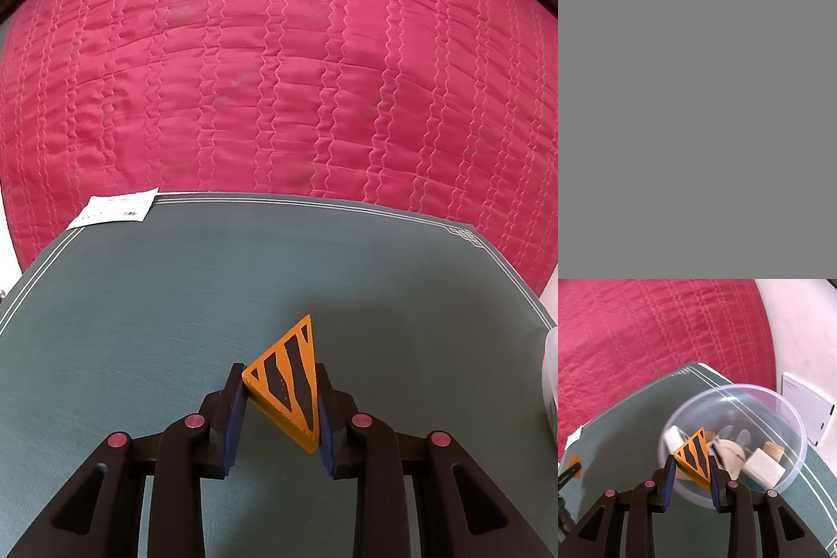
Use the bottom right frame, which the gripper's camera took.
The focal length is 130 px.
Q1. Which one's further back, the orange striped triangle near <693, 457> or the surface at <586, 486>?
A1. The surface at <586, 486>.

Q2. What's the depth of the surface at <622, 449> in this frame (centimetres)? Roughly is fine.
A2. 27 cm.

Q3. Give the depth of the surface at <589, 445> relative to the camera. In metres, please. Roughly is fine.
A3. 0.34 m.

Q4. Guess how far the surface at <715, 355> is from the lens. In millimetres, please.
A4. 567 mm.

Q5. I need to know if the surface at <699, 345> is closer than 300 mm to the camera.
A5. No.

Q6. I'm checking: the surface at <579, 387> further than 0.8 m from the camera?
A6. No.

